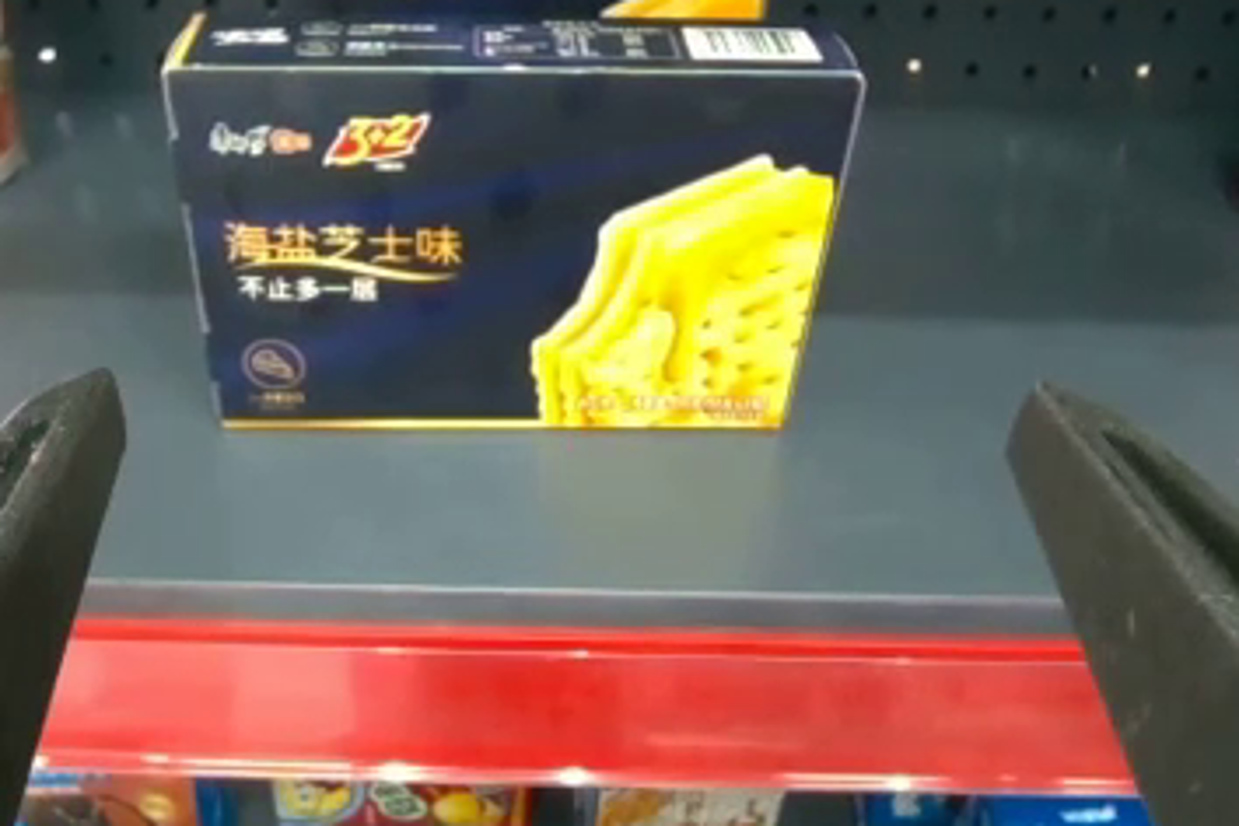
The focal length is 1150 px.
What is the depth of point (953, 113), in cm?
47.8
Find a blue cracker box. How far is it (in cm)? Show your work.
Position in the image: (512, 204)
Endpoints: (185, 221), (829, 227)
Apparent size = √((829 − 185)² + (227 − 221)²) = 644 px
Real size ≈ 15.7 cm
Distance = focal length × real size ÷ apparent size = 1150 × 15.7 ÷ 644 = 28.0 cm
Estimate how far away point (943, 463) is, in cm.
30.5
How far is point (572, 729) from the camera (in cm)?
28.0
